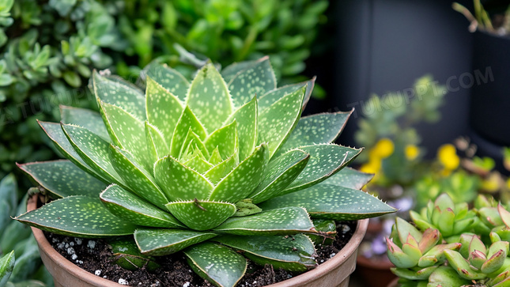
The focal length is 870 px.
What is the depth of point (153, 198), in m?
0.45
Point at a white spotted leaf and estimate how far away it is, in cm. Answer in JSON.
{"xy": [332, 203], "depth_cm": 44.8}
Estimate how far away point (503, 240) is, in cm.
46.9
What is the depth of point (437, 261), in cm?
47.7
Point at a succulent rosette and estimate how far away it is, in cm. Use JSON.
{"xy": [203, 171], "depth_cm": 44.7}
